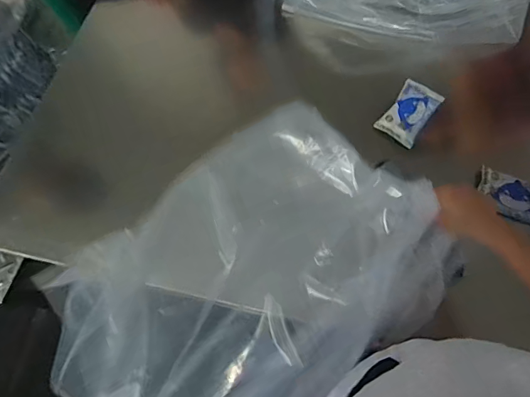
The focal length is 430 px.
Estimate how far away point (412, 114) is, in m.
0.89
